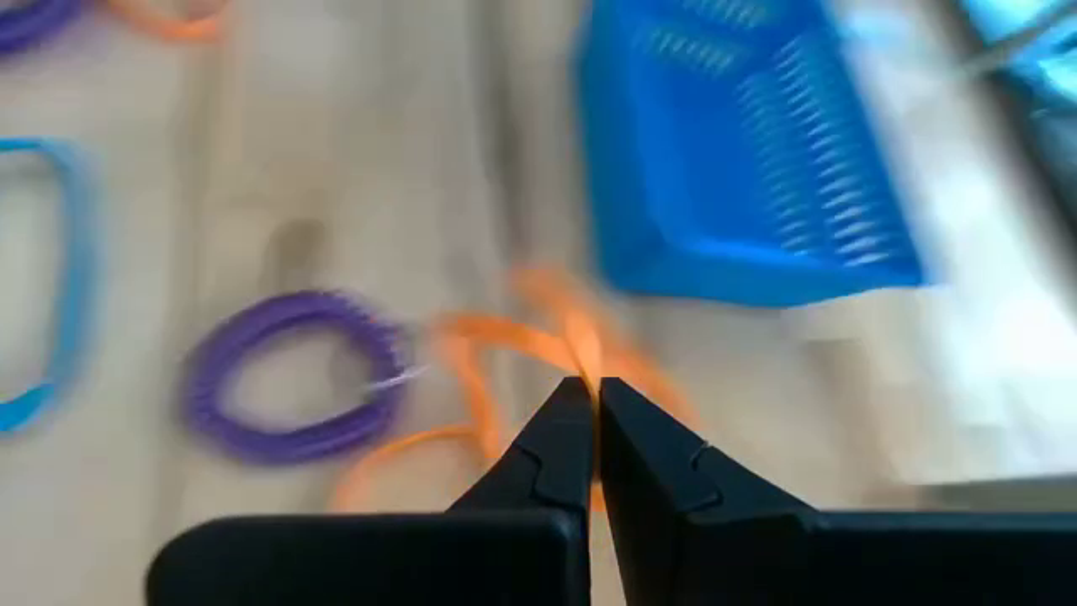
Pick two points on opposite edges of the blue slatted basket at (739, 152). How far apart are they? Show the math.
Actual size ≈ 11.7 cm
Edges: (583, 153), (879, 153)
Size in the image = 879 - 583 = 296 px
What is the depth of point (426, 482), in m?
0.15
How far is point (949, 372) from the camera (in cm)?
26.8
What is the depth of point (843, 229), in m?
0.22
